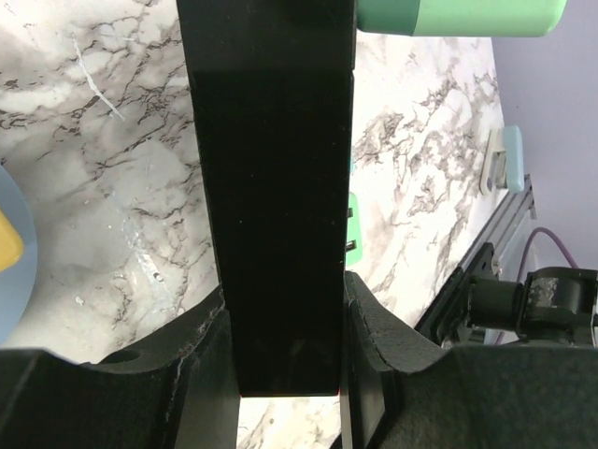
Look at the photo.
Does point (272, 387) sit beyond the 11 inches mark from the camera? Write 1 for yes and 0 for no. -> 0
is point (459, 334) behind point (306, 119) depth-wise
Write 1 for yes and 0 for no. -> 1
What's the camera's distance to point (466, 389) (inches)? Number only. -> 1.4
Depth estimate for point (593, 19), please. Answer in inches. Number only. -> 20.7
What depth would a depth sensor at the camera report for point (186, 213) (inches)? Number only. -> 9.3
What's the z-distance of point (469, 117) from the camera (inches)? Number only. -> 20.6
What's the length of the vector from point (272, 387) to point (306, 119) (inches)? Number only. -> 3.2
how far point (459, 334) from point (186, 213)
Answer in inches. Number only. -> 15.1
